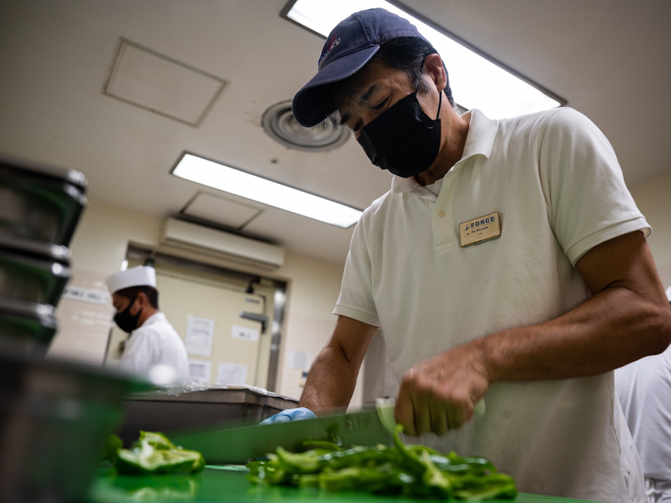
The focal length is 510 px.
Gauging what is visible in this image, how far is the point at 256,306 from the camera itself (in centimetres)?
545

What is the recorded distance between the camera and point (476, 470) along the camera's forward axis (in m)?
0.75

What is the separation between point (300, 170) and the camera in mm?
3837

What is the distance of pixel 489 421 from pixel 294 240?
4252 millimetres

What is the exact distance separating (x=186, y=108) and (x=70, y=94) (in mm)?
710

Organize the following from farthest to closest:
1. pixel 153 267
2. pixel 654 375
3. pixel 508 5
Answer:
pixel 153 267 > pixel 654 375 > pixel 508 5

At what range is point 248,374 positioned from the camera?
5.25 m

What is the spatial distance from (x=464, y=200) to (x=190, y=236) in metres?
3.83

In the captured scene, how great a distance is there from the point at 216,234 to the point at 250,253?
0.38m

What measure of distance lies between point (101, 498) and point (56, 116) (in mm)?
3590

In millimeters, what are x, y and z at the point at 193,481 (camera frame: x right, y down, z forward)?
(-204, 330, 725)

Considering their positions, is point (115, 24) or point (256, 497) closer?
point (256, 497)

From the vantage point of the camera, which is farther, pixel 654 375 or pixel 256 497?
pixel 654 375

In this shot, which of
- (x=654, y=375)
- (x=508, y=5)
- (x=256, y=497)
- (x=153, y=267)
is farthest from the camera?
(x=153, y=267)

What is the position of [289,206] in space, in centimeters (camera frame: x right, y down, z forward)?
(-41, -40, 447)

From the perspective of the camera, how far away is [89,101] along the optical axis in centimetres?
319

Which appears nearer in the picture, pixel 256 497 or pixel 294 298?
pixel 256 497

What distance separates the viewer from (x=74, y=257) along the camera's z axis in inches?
172

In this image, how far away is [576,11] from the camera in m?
2.37

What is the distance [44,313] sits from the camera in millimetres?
470

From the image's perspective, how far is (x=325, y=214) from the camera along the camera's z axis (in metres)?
4.58

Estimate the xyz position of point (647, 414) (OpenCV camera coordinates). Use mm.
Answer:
(1717, 896, 2789)

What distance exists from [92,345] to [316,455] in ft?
13.4
